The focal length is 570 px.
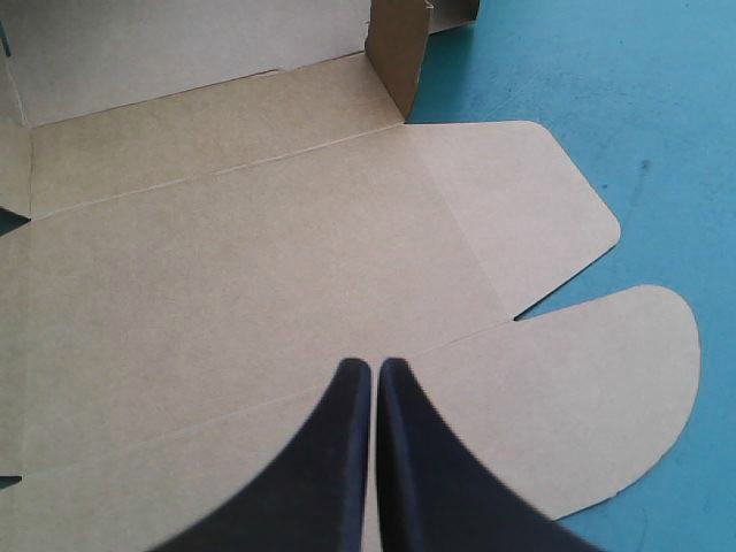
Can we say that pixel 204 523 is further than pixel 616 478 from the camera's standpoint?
No

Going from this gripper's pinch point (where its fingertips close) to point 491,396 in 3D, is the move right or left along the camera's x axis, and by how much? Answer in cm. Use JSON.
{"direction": "right", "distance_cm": 6.6}

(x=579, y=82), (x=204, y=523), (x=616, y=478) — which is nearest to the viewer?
(x=204, y=523)

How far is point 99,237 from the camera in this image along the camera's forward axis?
0.375 meters

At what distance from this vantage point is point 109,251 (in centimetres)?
36.8

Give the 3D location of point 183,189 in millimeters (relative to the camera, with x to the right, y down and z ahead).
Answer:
(-127, -42, 396)

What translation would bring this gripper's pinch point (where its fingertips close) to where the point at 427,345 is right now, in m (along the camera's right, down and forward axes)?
(0.033, 0.023, 0.201)

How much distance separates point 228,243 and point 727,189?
33.3 cm

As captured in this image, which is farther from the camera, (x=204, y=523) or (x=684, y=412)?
(x=684, y=412)

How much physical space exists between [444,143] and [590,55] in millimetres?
158

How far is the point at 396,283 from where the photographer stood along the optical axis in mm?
347

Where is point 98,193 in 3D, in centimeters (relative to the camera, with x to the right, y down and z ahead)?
(-18.6, -3.9, 39.7)

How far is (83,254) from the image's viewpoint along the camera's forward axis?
1.204 feet

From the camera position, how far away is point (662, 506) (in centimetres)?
27.4

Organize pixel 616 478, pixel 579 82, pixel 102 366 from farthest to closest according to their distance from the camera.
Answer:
pixel 579 82
pixel 102 366
pixel 616 478

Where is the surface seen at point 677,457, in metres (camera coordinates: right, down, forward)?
(0.156, 0.104, 0.287)

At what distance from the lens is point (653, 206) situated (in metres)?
0.377

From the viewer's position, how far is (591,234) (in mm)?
366

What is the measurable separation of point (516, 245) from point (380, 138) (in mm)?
131

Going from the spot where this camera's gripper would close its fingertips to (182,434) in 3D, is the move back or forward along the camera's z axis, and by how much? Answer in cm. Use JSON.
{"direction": "forward", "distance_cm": 17.7}

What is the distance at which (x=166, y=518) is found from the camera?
0.907ft

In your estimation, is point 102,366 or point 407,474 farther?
point 102,366

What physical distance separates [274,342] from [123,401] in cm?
8.5

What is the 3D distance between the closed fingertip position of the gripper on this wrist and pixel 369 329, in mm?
208

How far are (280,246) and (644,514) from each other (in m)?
0.245

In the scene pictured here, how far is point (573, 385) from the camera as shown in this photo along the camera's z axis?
309 millimetres

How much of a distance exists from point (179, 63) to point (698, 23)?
17.35 inches
